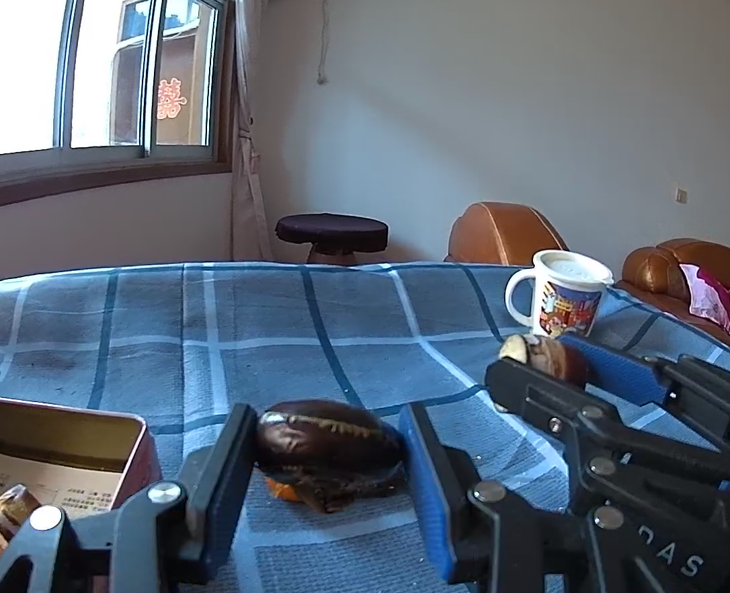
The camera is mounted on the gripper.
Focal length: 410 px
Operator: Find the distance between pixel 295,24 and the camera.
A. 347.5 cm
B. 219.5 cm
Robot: B. 219.5 cm
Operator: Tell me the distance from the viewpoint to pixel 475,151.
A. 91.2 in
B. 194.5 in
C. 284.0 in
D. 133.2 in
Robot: A. 91.2 in
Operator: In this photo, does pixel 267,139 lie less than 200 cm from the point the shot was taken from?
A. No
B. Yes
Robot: A. No
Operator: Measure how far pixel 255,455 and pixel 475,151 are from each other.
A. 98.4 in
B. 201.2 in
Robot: A. 98.4 in
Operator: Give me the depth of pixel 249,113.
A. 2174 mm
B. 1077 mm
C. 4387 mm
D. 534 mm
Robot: A. 2174 mm
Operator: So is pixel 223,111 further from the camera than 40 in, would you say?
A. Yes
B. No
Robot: A. Yes
